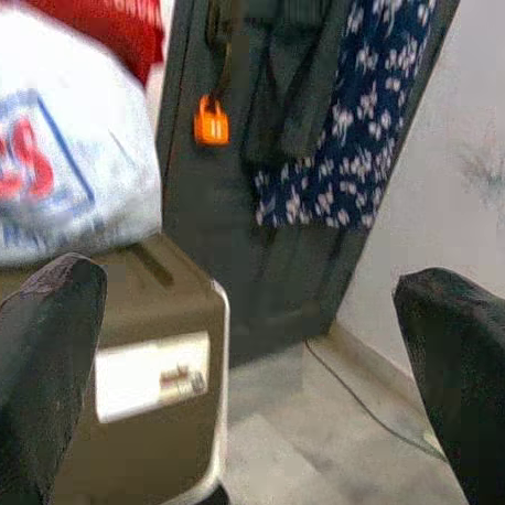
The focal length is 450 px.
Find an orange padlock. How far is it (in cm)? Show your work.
Location: (210, 120)
Endpoints: (211, 104), (211, 144)
Size in pixels = 144 - 104 = 40 px
Actual size ≈ 7.6 cm
Depth = focal length * actual size / size in pixels = 450 * 7.6 / 40 = 85.5 cm
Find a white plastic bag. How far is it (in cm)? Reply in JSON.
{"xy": [9, 146], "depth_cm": 33.8}
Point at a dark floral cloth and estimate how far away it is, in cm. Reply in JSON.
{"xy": [335, 187], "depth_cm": 108.8}
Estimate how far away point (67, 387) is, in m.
0.078
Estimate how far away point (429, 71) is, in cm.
121.3
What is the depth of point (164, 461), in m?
0.378
